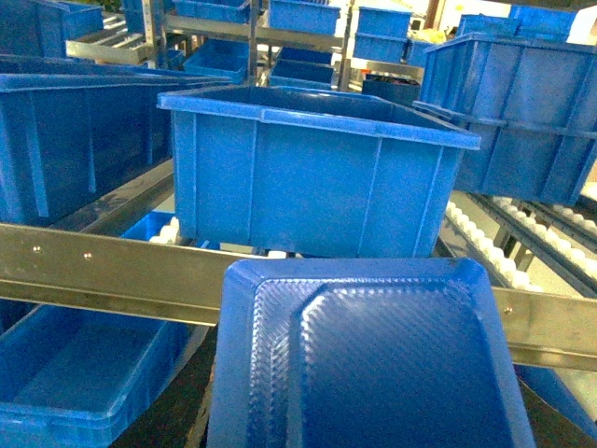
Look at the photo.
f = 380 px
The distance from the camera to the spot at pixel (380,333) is three inches.
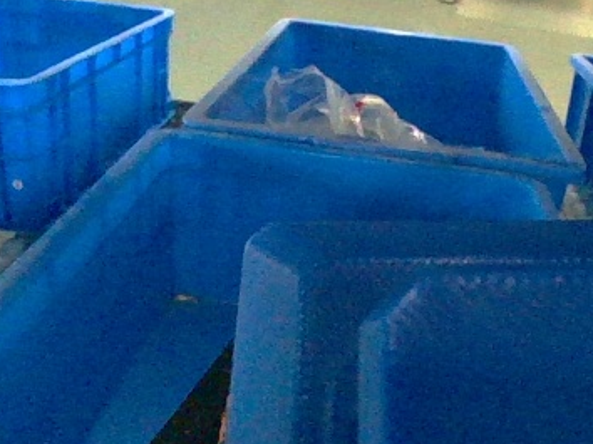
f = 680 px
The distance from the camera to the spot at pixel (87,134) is thirty-one inches.
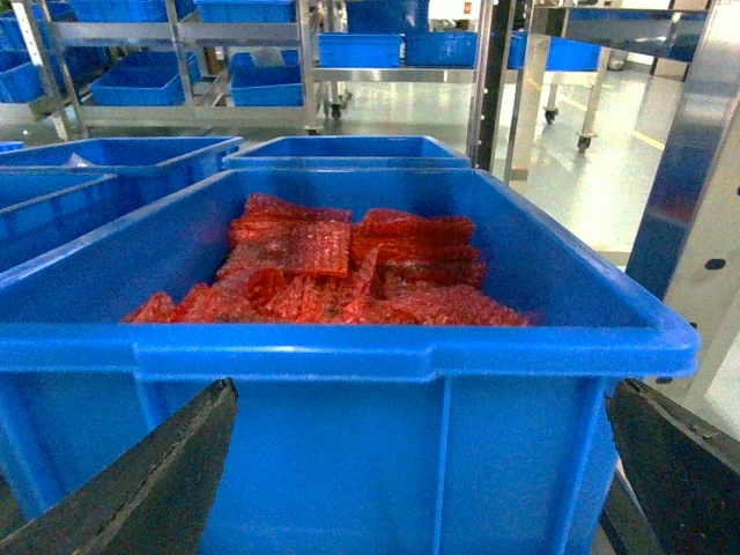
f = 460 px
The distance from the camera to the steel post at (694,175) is eleven inches.
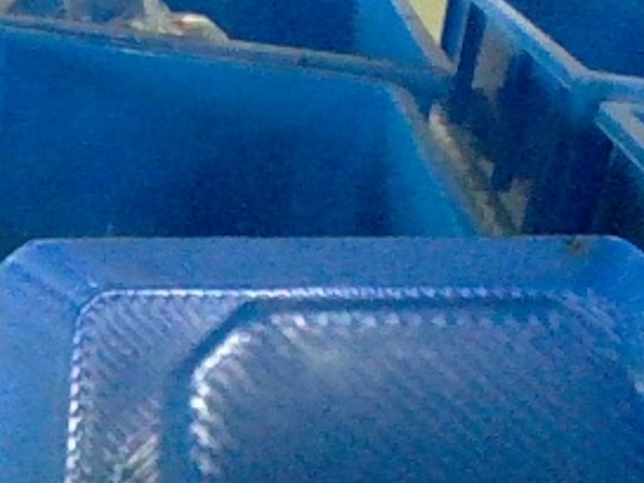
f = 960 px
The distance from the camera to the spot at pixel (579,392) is three inches.
